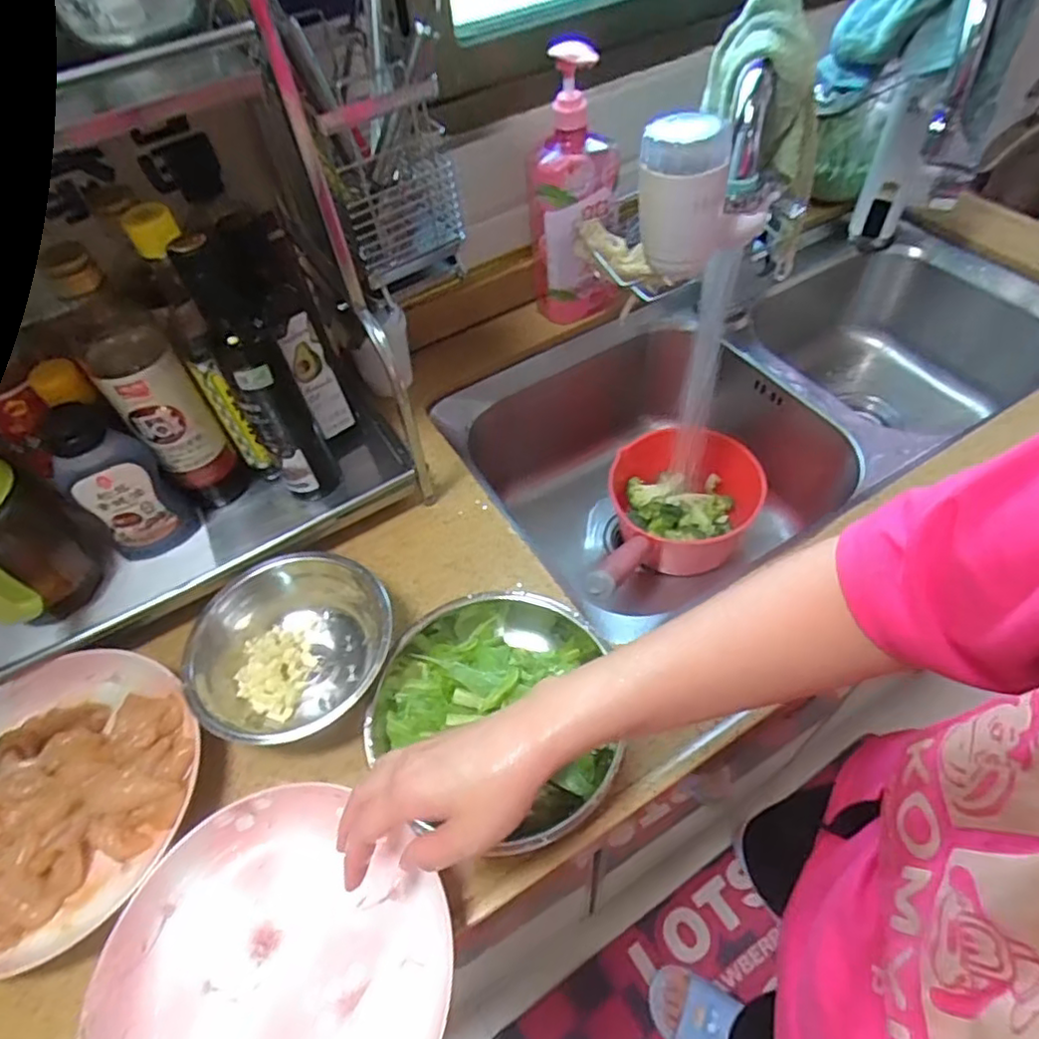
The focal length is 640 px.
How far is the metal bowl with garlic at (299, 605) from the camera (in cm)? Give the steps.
Edge pixels: (185, 648), (390, 648)
Physical size ≈ 16.0 cm
Size in pixels = 390 - 185 = 205 px
Depth = focal length × physical size / size in pixels = 640 × 16.0 / 205 = 50.0 cm
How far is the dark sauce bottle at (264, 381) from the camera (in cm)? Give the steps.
Edge pixels: (187, 233), (319, 496)
Physical size ≈ 23.2 cm
Size in pixels = √((319 - 187)² + (496 - 233)²) = 294 px
Depth = focal length × physical size / size in pixels = 640 × 23.2 / 294 = 50.5 cm
